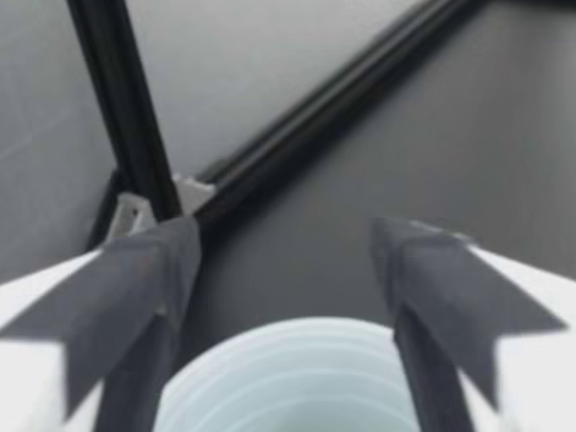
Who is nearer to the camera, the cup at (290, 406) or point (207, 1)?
cup at (290, 406)

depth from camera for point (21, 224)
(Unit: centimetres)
38

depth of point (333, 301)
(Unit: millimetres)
386

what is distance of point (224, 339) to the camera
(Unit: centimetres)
38

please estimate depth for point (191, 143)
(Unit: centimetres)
45

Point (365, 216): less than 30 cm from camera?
No.

